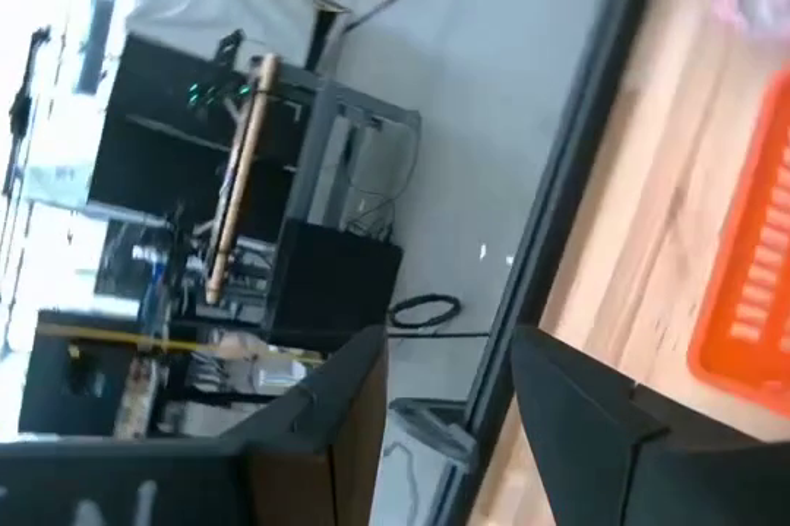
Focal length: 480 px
The move that takes the tool tip to the orange tray located at (779,352), in its own frame, is 12.1 centimeters right, 3.0 centimeters down and 5.0 centimeters forward.
